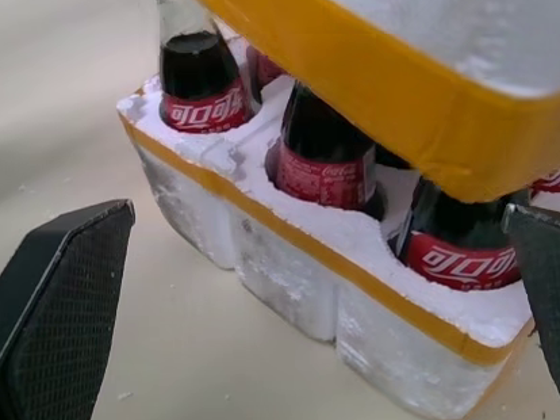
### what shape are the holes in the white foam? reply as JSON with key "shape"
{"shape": "round"}

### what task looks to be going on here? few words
packing or unpacking glass bottles

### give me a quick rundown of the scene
A white foam holder with yellow tape around its edge sits on a pale surface, holding dark glass bottles with red labels with Chinese text. Another white foam piece with yellow tape is tilted above it, covering some of the bottles. Black gripper fingers show at the left and right edges.

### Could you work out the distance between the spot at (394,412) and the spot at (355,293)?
3.2 inches

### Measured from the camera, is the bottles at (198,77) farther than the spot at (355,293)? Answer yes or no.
Yes

